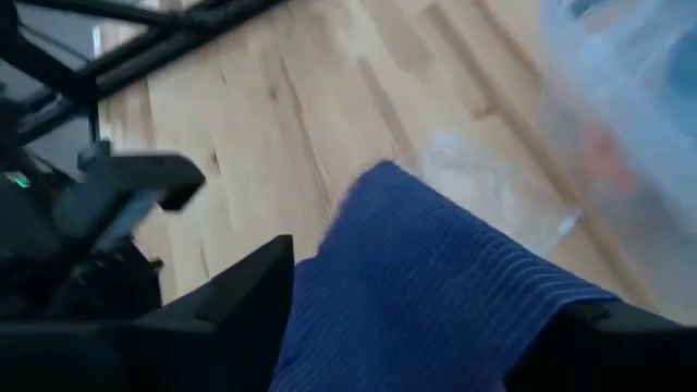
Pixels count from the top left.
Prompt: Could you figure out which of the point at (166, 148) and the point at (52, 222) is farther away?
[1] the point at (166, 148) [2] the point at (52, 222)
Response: 1

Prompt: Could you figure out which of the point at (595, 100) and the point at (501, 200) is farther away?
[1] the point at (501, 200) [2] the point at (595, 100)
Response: 1

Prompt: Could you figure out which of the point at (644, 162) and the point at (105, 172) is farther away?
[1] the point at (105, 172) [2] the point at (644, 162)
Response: 2

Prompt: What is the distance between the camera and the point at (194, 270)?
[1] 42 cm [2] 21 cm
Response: 1

